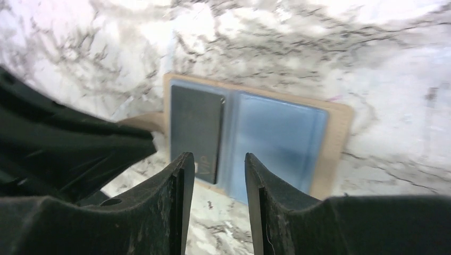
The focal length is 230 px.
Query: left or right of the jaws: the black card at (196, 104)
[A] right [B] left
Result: B
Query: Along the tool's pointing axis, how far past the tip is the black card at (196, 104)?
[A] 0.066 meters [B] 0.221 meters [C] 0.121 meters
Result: A
